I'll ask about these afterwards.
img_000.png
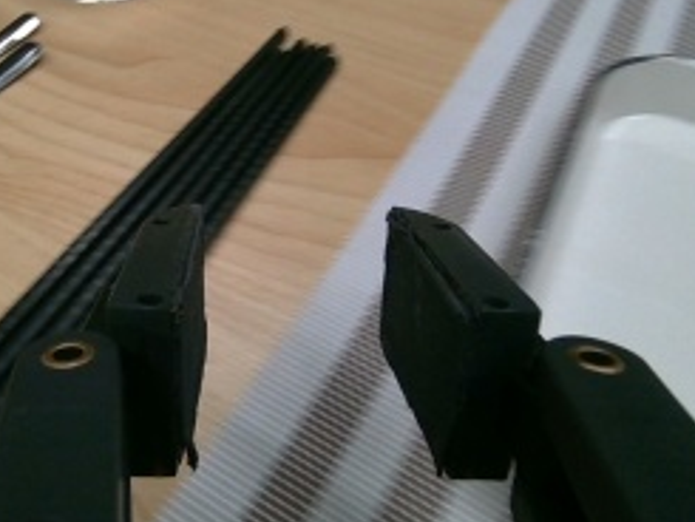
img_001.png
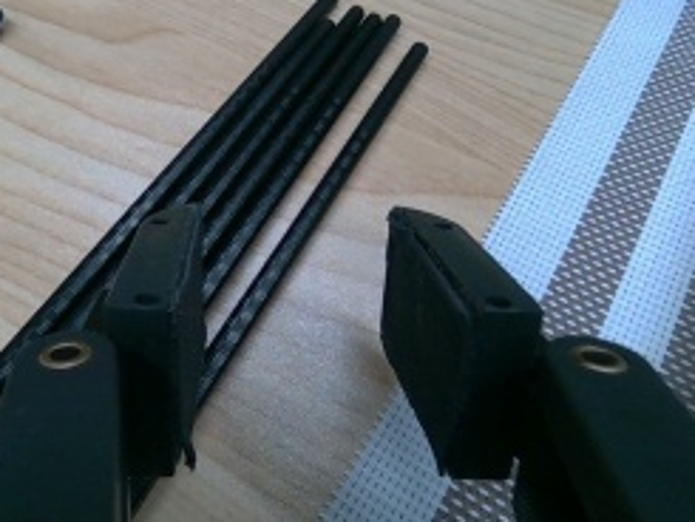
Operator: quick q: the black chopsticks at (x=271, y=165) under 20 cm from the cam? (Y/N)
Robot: Y
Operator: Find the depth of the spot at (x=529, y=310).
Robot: approximately 7.2 cm
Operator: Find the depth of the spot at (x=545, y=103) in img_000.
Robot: approximately 21.8 cm
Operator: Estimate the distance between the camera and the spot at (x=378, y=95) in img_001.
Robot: approximately 15.0 cm
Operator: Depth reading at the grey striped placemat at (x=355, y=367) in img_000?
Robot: approximately 15.0 cm
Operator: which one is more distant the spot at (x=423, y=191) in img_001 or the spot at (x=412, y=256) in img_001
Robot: the spot at (x=423, y=191) in img_001
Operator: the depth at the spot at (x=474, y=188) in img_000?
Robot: approximately 19.1 cm
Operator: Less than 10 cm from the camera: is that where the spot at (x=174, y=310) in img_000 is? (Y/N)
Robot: Y
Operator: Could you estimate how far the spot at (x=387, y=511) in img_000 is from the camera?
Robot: approximately 13.1 cm
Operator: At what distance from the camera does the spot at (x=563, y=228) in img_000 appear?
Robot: approximately 18.5 cm
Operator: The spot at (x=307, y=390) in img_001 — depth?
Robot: approximately 11.1 cm
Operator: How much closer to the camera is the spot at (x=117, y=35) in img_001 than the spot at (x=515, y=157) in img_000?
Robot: 4.8 cm
